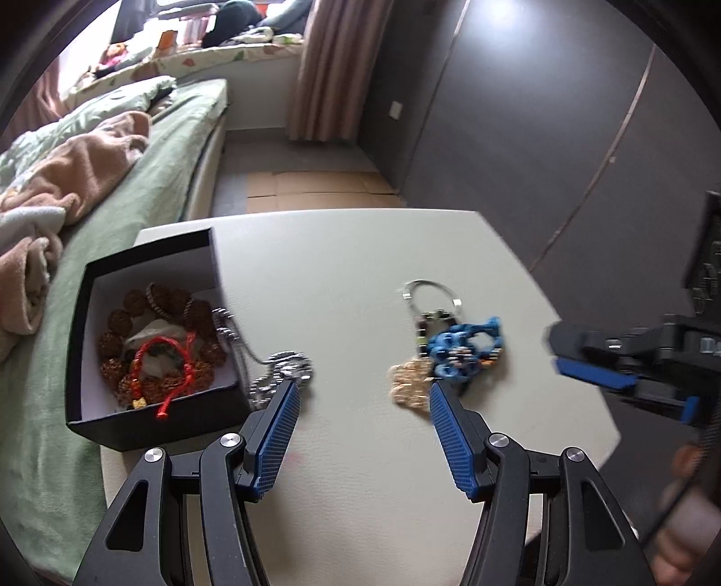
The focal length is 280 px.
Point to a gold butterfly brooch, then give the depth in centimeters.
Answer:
(410, 383), 18.7 centimeters

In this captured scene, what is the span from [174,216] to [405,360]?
0.421 meters

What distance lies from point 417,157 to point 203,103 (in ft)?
2.790

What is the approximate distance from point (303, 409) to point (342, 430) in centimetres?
2.7

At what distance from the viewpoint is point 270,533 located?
111 millimetres

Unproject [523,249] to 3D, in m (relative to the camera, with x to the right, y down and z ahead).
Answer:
(0.433, -0.171, 0.645)

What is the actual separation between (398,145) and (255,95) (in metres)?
0.878

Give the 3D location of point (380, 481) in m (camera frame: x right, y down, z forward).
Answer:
(0.010, 0.100, 0.144)

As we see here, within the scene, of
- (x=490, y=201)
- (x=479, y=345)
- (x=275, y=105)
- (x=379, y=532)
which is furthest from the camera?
(x=275, y=105)

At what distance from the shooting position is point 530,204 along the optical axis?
0.590 meters

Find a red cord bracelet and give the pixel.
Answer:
(165, 365)

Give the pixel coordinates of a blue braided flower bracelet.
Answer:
(464, 347)

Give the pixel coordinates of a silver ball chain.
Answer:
(266, 361)

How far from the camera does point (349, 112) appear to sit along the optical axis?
1.283m

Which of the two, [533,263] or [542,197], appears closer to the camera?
[542,197]

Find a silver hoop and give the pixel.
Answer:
[433,298]

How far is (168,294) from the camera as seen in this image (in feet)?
0.493

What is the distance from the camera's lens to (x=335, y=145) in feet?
4.800

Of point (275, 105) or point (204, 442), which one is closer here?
point (204, 442)

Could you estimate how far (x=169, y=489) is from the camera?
48 millimetres

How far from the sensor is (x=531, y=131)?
0.513 m

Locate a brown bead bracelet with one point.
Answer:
[135,307]

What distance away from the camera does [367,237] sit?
0.273 metres
